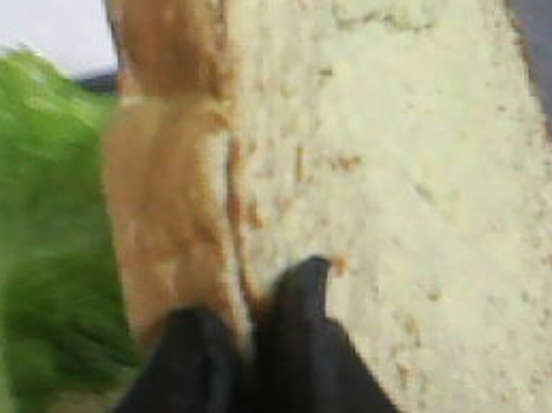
the depth at pixel column 508, row 153? Roughly is fine.
175 mm

What's the depth of pixel column 95, row 409 in this frame? Roughly is fine.
284 mm

What's the range from the camera to pixel column 454, row 88? Roughly is fine.
165 mm

